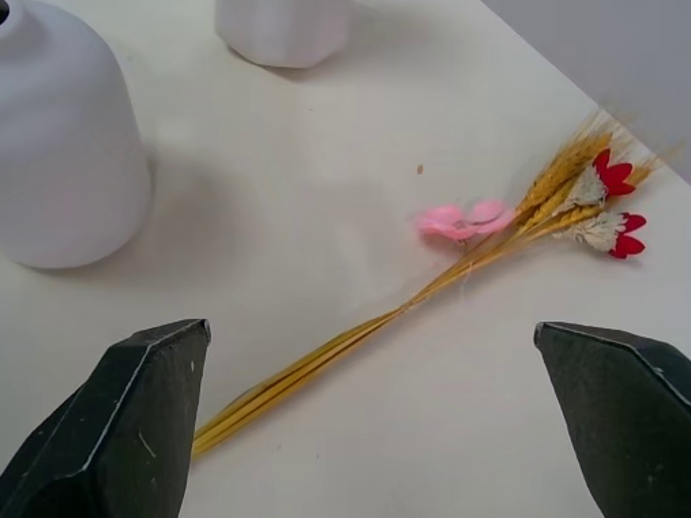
- Estimate how far from the lens pixel [657, 255] is.
1) 11in
2) 24in
- 1)
- Now find how far pixel [157, 284] is from pixel [416, 113].
1) 4in
2) 7in
3) 10in
4) 14in
- 2)
- Please verify whether the lens is less than 5in from pixel [479, 158].
1) No
2) Yes
- 1)
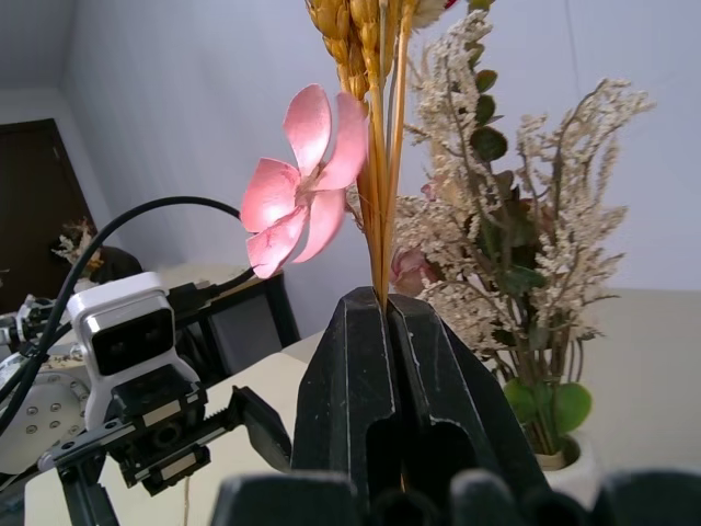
- Estimate how far from the lens pixel [66, 481] is.
1) 17in
2) 8in
- 2)
- Now find how far pixel [66, 481] is from pixel [311, 235].
1) 4in
2) 14in
3) 2in
4) 8in
- 4)
- Please verify whether the lens is less than 2in from pixel [390, 307].
1) Yes
2) No
- 2)
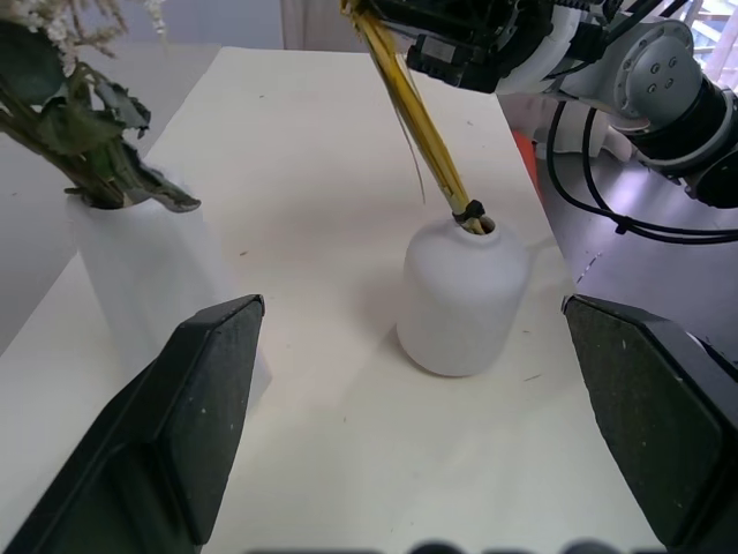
- Estimate how far from the lens pixel [81, 118] is.
1) 10in
2) 5in
- 2)
- Now find how far pixel [121, 293] is from pixel [465, 448].
1) 5in
2) 7in
- 2)
- Please verify whether the lens is less than 4in from pixel [415, 249].
1) No
2) Yes
- 1)
